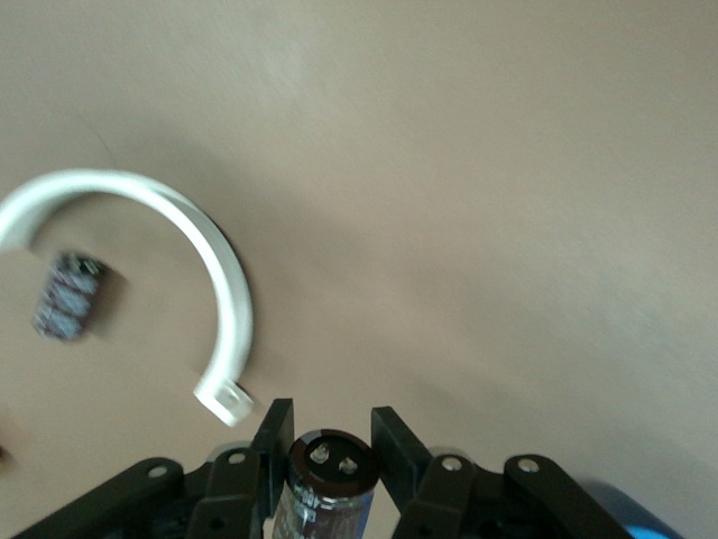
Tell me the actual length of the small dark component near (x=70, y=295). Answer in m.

roughly 0.052 m

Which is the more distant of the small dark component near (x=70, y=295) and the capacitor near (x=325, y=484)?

the small dark component

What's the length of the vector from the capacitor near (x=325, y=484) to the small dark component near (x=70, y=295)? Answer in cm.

roughly 21.0 cm

